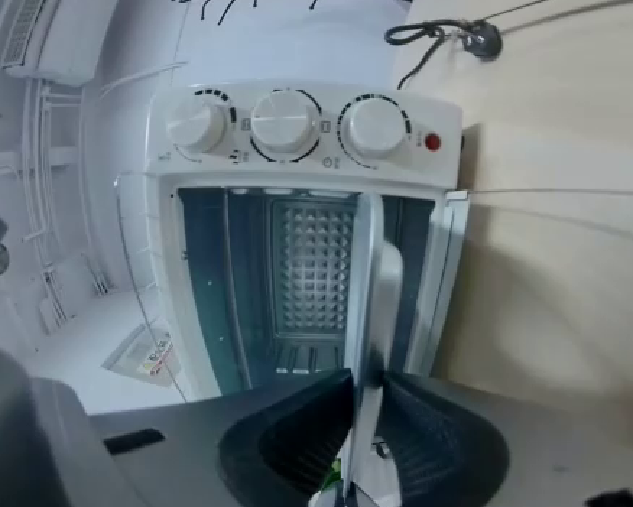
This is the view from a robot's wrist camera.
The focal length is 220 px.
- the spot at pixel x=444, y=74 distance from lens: 19.1 centimeters
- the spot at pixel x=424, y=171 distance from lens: 14.2 centimeters
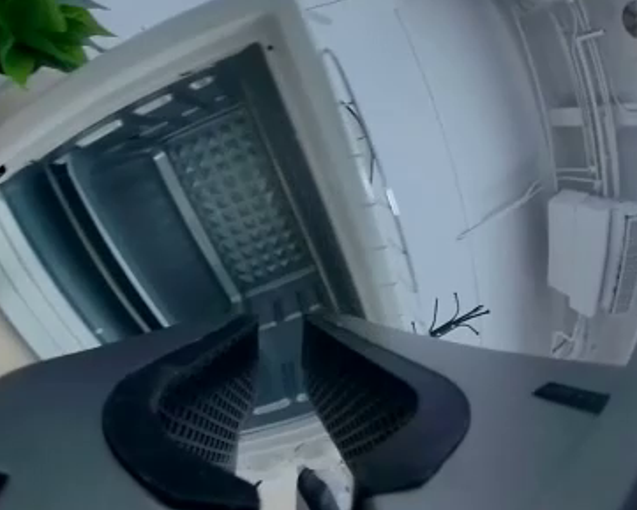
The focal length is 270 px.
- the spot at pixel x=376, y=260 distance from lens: 17.5 centimeters
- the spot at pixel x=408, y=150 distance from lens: 159.7 centimeters
